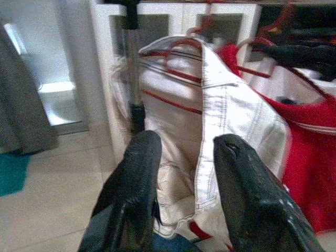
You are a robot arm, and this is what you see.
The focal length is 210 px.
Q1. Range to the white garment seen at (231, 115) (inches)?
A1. approx. 12.5 inches

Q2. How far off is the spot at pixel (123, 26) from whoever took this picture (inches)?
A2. approx. 11.4 inches

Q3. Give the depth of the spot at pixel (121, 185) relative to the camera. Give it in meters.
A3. approx. 0.063 meters

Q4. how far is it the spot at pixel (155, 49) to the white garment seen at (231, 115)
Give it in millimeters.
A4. approx. 168 millimeters

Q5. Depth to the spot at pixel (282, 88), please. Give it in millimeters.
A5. approx. 512 millimeters

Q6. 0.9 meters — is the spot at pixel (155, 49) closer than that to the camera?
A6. yes

